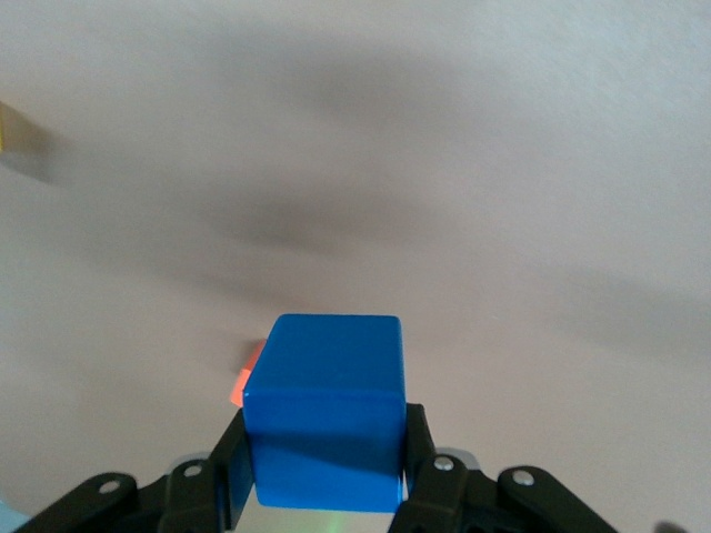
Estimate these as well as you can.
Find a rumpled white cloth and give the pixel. I can't find the rumpled white cloth in this picture.
